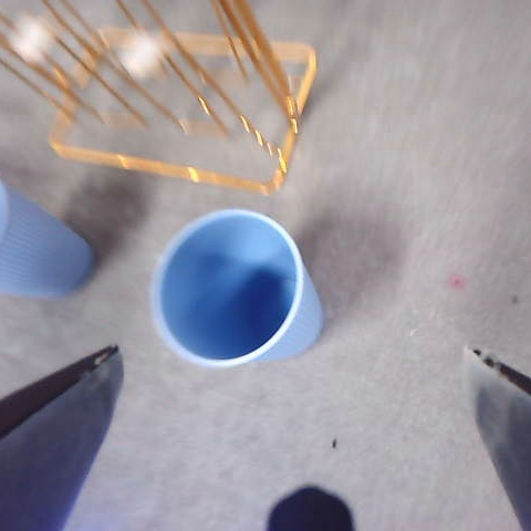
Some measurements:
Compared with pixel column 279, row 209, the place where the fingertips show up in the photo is lower.
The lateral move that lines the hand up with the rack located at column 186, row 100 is 10.1 centimeters left.
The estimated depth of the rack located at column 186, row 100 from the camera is 43.1 centimeters.
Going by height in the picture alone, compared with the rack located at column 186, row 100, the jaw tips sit lower.
